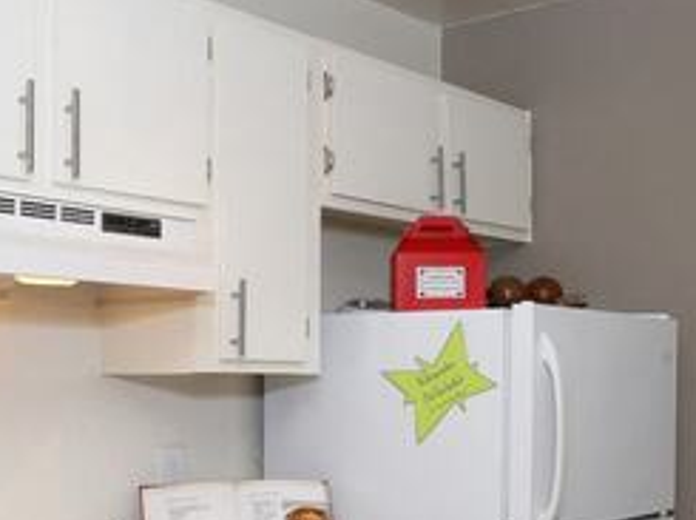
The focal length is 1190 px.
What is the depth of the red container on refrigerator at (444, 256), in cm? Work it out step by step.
Edges: (389, 263), (486, 263)
Real size ≈ 24.0 cm
Apparent size = 486 - 389 = 97 px
Distance = focal length × real size / apparent size = 1190 × 24.0 / 97 = 294.4 cm
